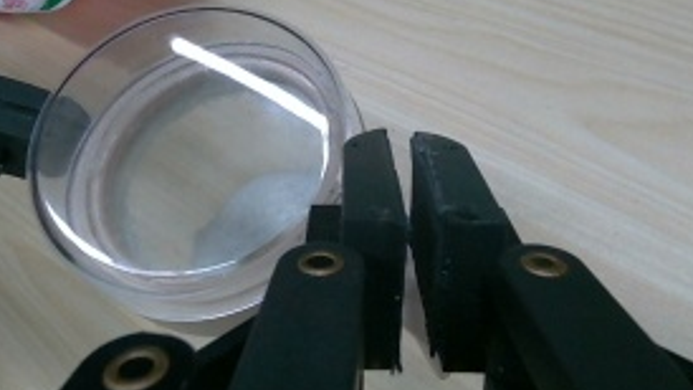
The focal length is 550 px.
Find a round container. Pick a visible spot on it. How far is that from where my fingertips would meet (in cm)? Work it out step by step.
Where the fingertips would meet: pixel (396, 173), depth ≈ 11.2 cm
Round container: pixel (198, 120), depth ≈ 14.8 cm
Ahead = object depth - fingertip depth = 14.8 - 11.2 = 3.6 cm
Right of the fingertips ≈ -5.0 cm
Down from the fingertips ≈ -1.2 cm
Distance = sqrt(ahead^2 + right^2 + down^2) = sqrt(3.6^2 + (-5.0)^2 + (-1.2)^2) = 6.3 cm
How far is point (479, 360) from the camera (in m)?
0.078
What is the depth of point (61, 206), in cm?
12.4
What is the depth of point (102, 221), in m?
0.128
